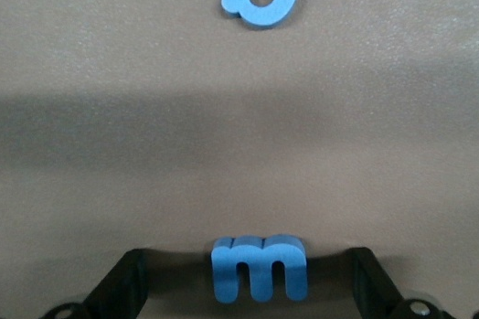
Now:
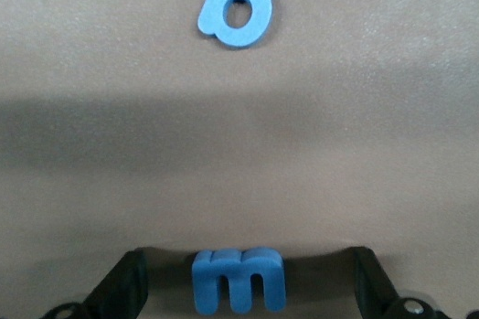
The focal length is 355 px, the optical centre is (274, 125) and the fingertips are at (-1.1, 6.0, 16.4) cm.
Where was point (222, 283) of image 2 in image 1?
[242, 271]
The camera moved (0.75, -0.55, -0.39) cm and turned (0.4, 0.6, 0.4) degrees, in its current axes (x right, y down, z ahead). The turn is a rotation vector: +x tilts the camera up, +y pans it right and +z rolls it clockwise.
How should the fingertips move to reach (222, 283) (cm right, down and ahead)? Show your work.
Match in image 1: (242, 271)
Lens distortion: small
Without the rotation = (242, 271) rotated by (-0.4, -0.6, -0.4) degrees = (239, 274)
Disparity in x = 239 - 222 = 17 px
Pixels from centre = 239 - 274 = -35 px
Depth = (focal length * move right - pixels from centre * move ahead) / disparity = (355 * 0.75 - (-35) * (-0.39)) / 17 = (266.25 - 13.65) / 17 = 252.6 / 17 = 14.9 cm
Right of the camera = (x - centre x) * depth / focal length = (222 - 274) * 14.9 / 355 = -2.2 cm
Down from the camera = (y - centre y) * depth / focal length = (283 - 125) * 14.9 / 355 = 6.6 cm
From the fingertips = (right, down, depth) - fingertips = (-2.2, 6.6, 14.9) - (-1.1, 6.0, 16.4) = (-1.1, 0.6, -1.5) cm
Between the fingers? yes
